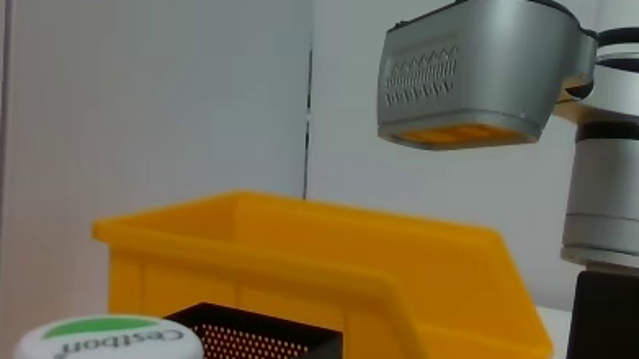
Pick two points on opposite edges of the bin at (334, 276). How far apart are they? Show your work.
True span ≈ 24.4 cm
Opposite edges: (109, 277), (552, 345)
Apparent span = sqrt((552 - 109)^2 + (345 - 277)^2) = 448 px
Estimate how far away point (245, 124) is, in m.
0.880
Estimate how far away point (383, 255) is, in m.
0.602
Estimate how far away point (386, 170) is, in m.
0.958
